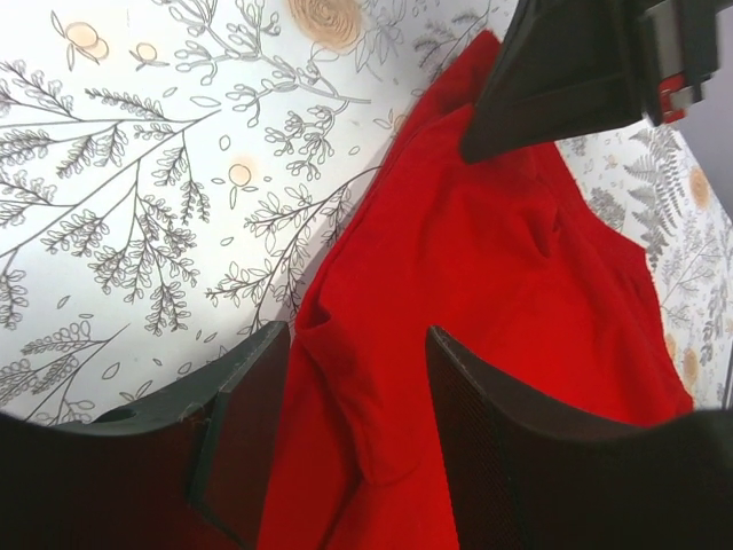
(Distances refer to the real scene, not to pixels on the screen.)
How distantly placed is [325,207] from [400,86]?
0.273 ft

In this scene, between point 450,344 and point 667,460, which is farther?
point 450,344

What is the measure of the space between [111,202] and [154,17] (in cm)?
7.4

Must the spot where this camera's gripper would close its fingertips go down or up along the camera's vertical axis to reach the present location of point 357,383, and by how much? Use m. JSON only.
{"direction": "down", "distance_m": 0.023}

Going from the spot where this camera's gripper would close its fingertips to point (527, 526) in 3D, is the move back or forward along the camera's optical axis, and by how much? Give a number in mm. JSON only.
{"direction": "back", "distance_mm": 85}

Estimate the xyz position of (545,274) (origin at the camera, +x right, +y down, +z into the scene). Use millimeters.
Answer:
(113, -3, 270)

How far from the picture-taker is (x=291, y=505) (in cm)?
16.9

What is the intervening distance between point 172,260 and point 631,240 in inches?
13.32

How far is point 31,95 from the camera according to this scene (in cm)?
14.4

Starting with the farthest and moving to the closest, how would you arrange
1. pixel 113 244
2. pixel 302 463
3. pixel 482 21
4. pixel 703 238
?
pixel 703 238 > pixel 482 21 > pixel 302 463 > pixel 113 244

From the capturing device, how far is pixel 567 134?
20.7 cm

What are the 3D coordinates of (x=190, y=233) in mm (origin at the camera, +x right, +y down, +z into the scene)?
(-62, -17, 167)

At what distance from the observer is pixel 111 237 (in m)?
0.152

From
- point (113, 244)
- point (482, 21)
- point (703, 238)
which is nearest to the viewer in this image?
point (113, 244)

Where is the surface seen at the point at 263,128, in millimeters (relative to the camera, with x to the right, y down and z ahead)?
(-39, -63, 187)

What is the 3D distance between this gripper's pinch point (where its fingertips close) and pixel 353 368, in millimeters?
32

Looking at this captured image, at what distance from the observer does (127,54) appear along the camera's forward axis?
161 mm

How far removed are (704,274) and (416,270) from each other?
0.366 m

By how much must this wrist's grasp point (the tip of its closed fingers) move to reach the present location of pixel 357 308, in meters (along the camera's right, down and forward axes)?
(0.002, -0.006, 0.034)

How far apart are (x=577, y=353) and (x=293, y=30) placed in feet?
0.802

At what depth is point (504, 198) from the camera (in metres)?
0.242

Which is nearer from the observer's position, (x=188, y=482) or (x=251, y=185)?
(x=188, y=482)

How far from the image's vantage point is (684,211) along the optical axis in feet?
1.332

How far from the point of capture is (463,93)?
0.240 meters

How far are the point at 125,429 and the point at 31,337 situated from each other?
102mm

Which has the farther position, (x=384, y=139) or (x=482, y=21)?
(x=482, y=21)

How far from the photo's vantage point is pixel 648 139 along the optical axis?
0.383 m
